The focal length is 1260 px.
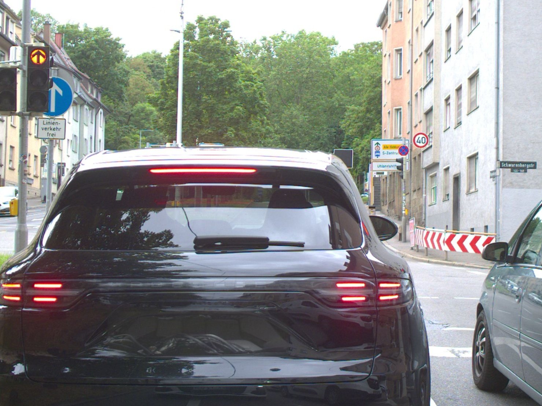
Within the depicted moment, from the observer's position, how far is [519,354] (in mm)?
8264

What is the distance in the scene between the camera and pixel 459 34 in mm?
49042

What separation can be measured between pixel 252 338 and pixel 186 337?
26 cm

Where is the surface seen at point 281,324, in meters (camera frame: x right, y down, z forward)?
(0.04, 0.47, 4.89)

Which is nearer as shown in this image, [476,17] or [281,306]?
[281,306]

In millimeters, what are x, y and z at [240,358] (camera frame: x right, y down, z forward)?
(-119, 597, 4856)

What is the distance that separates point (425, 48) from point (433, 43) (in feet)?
8.18

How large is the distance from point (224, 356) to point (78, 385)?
59 cm

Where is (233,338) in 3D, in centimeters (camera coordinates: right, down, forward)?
(-15, 52, 490)

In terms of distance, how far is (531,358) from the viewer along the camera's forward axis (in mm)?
7852

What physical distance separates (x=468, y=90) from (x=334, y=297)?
4188 centimetres

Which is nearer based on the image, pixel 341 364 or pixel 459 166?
pixel 341 364

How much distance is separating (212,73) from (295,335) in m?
58.8

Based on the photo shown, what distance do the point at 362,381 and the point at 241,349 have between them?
49cm

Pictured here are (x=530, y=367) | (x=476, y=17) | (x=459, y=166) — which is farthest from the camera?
(x=459, y=166)

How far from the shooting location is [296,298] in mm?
4954

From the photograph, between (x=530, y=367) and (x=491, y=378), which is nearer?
(x=530, y=367)

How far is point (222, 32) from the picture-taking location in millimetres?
62379

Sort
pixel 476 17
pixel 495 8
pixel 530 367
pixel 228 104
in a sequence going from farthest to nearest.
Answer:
pixel 228 104 → pixel 476 17 → pixel 495 8 → pixel 530 367

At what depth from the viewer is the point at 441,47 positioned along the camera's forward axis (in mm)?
52722

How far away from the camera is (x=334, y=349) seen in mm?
4895

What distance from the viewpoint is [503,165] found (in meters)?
37.9

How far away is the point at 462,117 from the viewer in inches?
1817
